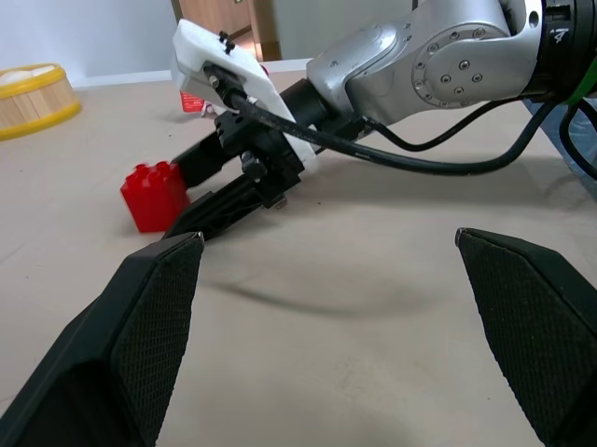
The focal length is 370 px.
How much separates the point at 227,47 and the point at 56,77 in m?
0.47

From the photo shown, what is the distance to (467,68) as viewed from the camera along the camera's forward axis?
20.1 centimetres

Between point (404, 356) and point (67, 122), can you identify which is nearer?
point (404, 356)

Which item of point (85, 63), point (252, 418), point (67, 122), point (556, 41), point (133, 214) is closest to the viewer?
point (252, 418)

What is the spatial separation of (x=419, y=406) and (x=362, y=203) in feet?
0.48

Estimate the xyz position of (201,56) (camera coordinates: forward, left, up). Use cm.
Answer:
(17.9, 4.7, 8.1)

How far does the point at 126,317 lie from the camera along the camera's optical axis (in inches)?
2.44

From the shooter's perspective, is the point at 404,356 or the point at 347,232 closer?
the point at 404,356

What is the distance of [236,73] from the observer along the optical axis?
190mm

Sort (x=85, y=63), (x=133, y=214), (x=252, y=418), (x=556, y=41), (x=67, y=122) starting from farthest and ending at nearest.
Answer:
(x=85, y=63) > (x=67, y=122) > (x=133, y=214) > (x=556, y=41) > (x=252, y=418)

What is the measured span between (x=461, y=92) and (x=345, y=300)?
0.452 feet

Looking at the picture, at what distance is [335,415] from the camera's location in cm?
14.6

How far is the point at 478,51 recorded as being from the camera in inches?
7.63

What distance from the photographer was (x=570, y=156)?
28.5 centimetres

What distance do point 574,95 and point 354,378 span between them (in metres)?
0.20

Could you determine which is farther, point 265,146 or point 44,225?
point 44,225

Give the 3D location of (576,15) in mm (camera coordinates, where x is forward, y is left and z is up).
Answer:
(185, -140, 104)

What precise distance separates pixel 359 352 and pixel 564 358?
0.370 ft

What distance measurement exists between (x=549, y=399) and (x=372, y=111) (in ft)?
0.65

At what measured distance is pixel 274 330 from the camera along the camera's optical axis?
184 millimetres

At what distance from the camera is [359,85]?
0.22 metres

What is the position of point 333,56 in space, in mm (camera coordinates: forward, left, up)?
(231, -22, 104)

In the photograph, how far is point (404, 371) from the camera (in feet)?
0.52
